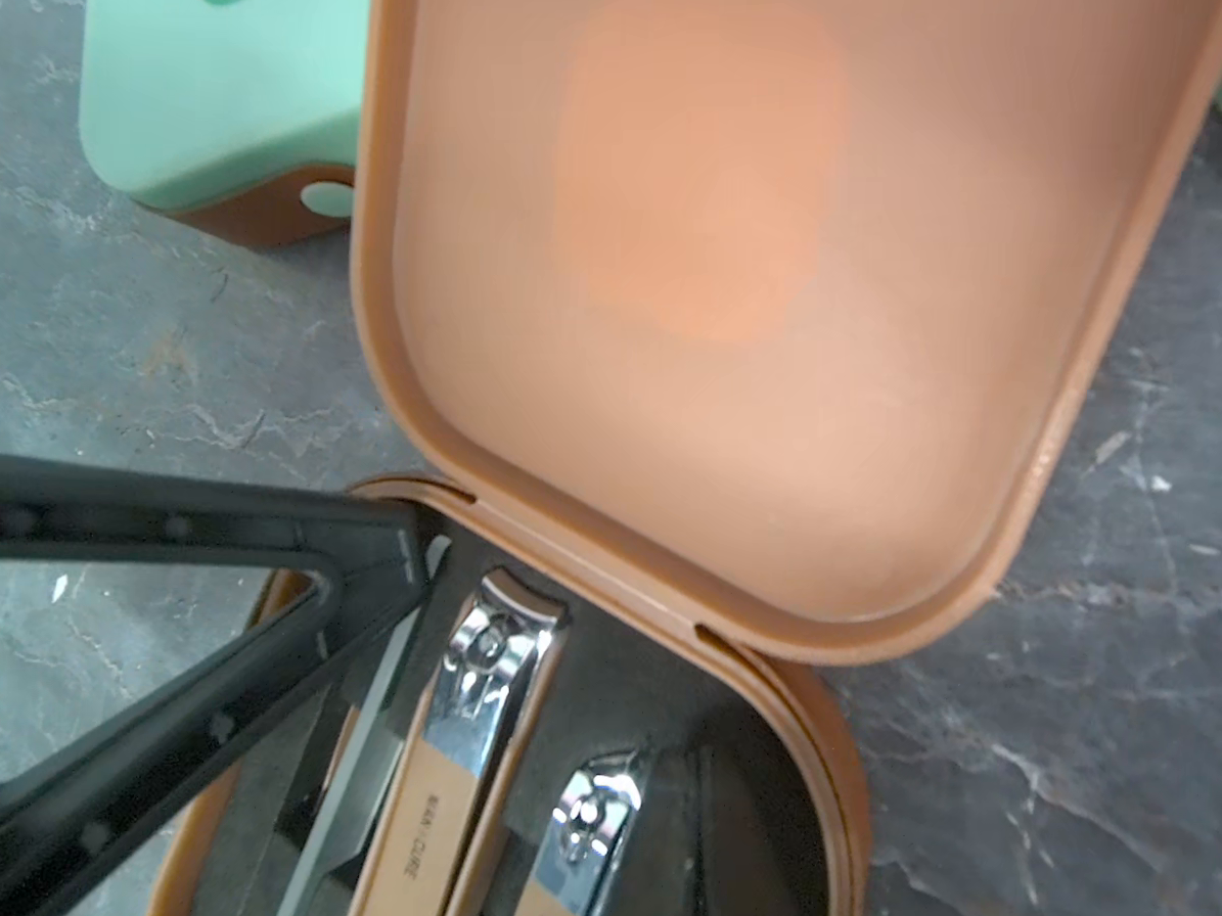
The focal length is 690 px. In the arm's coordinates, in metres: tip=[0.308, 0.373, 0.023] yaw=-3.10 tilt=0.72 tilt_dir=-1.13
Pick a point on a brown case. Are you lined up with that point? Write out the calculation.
Brown case: at (790, 87)
Where the gripper would land if it went straight down: (741, 770)
Gap right in the picture ≈ 0.017 m
Gap up in the picture ≈ 0.087 m
Picture right, in the arm's axes = (cos(yaw), sin(yaw)) = (cos(-3.10), sin(-3.10)) = (-0.999, -0.042)
Picture up, in the arm's axes = (-sin(yaw), cos(yaw)) = (0.042, -0.999)
Move = gap right * picture right + gap up * picture up = 0.017 * (-0.999, -0.042) + 0.087 * (0.042, -0.999) = (-0.013, -0.088) m
Target = tip + move = (0.308, 0.373) + (-0.013, -0.088) = (0.295, 0.285) m
Length of the move = sqrt((-0.013)^2 + (-0.088)^2) = 0.089 m
Lined up (within 0.02 m)? 0.089 >= 0.02, so no
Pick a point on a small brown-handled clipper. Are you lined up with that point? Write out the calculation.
Small brown-handled clipper: at (477, 708)
Where the gripper would land if it went straight down: (741, 770)
Gap right in the picture ≈ -0.041 m
Gap up in the picture ≈ 0.009 m
Picture right, in the arm's axes = (cos(yaw), sin(yaw)) = (cos(-3.10), sin(-3.10)) = (-0.999, -0.042)
Picture up, in the arm's axes = (-sin(yaw), cos(yaw)) = (0.042, -0.999)
Move = gap right * picture right + gap up * picture up = -0.041 * (-0.999, -0.042) + 0.009 * (0.042, -0.999) = (0.041, -0.007) m
Target = tip + move = (0.308, 0.373) + (0.041, -0.007) = (0.349, 0.366) m
Length of the move = sqrt(0.041^2 + (-0.007)^2) = 0.042 m
Lined up (within 0.02 m)? 0.042 >= 0.02, so no
